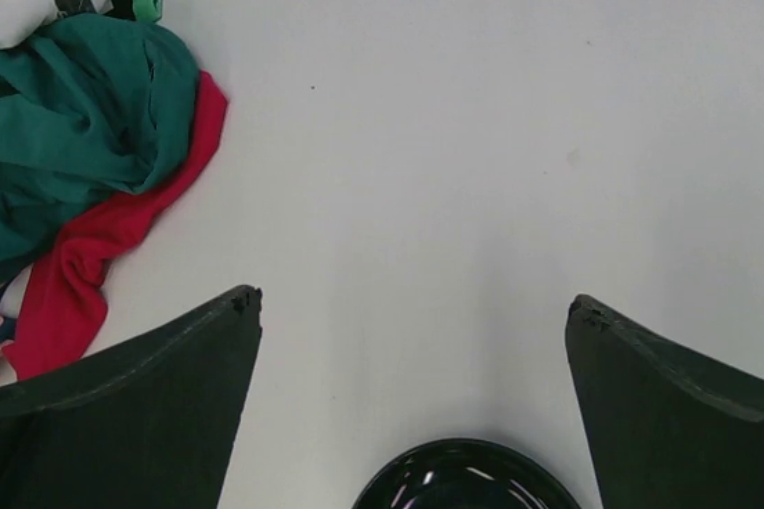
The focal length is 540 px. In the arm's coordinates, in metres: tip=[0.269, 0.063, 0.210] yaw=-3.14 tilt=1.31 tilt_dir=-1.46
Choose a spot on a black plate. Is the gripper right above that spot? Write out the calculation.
Black plate: at (460, 504)
Where the gripper would land: (536, 394)
Error right in the picture: about -0.044 m
Error up in the picture: about -0.058 m
Picture right, in the arm's axes = (cos(yaw), sin(yaw)) = (cos(-3.14), sin(-3.14)) = (-1.000, -0.002)
Picture up, in the arm's axes = (-sin(yaw), cos(yaw)) = (0.002, -1.000)
Move = error right * picture right + error up * picture up = -0.044 * (-1.000, -0.002) + (-0.058) * (0.002, -1.000) = (0.044, 0.058) m
New position = tip + move = (0.269, 0.063) + (0.044, 0.058) = (0.313, 0.121) m
Distance to move = sqrt(0.044^2 + 0.058^2) = 0.073 m
Lined up (within 0.02 m)? 0.073 >= 0.02, so no
